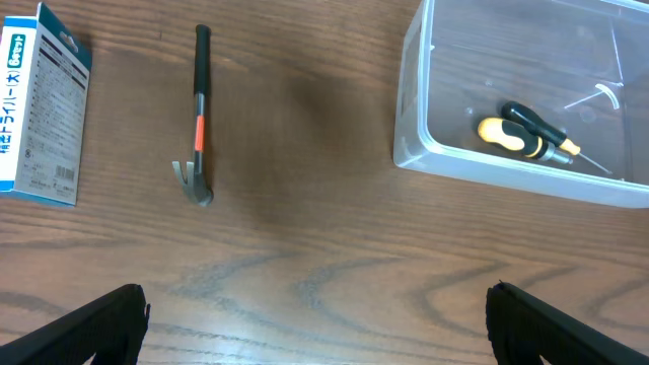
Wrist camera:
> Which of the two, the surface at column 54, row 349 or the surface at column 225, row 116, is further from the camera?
The surface at column 225, row 116
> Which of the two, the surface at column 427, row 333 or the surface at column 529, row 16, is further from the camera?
The surface at column 529, row 16
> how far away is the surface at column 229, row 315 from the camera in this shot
0.29 m
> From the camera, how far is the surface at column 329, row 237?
0.32 m
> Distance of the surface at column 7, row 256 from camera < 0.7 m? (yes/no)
Yes
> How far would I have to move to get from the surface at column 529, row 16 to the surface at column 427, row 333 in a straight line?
0.40 m
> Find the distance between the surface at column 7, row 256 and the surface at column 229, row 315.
0.19 m
